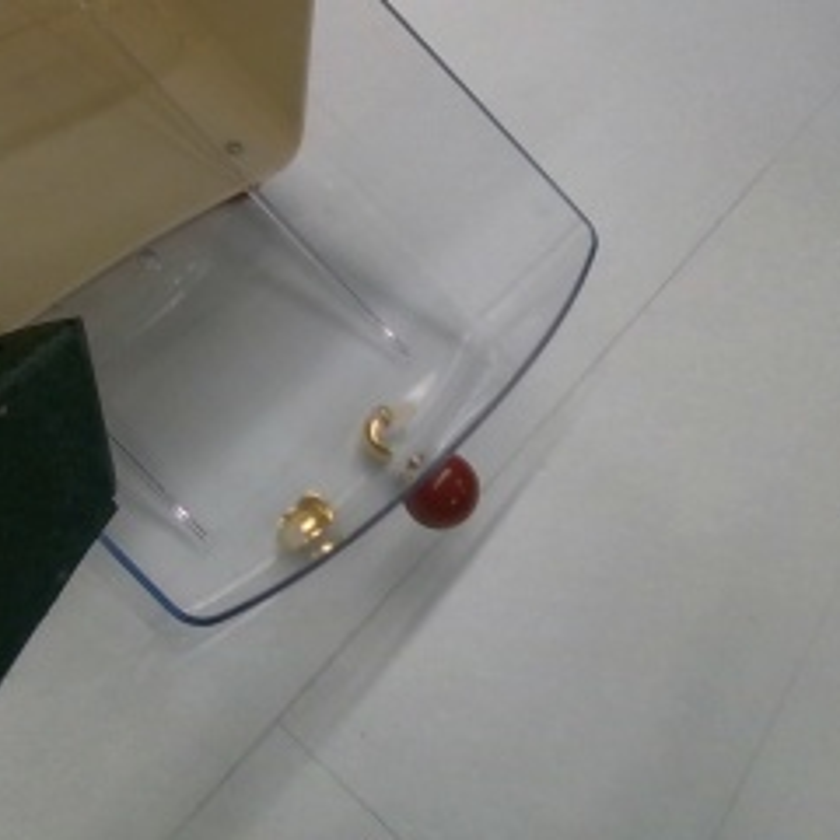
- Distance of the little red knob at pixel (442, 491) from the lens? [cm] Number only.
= 16.3
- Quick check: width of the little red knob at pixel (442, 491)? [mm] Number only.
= 16
